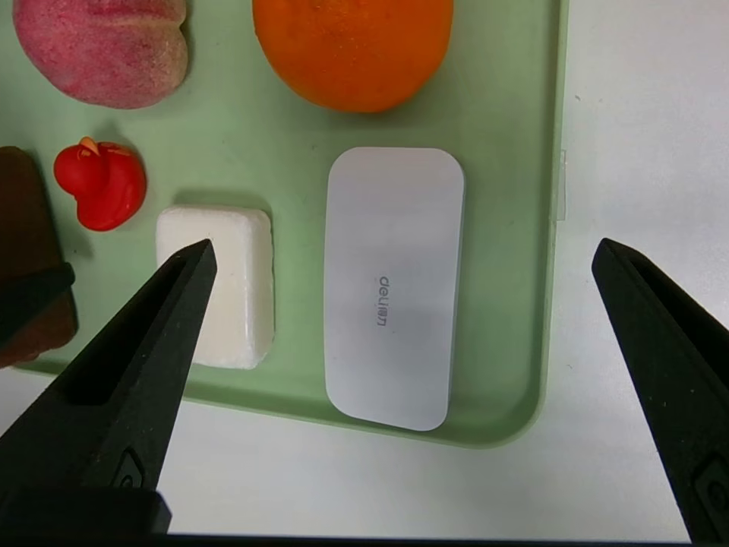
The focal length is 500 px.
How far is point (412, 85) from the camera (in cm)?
18.9
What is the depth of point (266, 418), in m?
0.293
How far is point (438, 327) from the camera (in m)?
0.218
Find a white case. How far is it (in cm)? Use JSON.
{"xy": [394, 284], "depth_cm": 22.0}
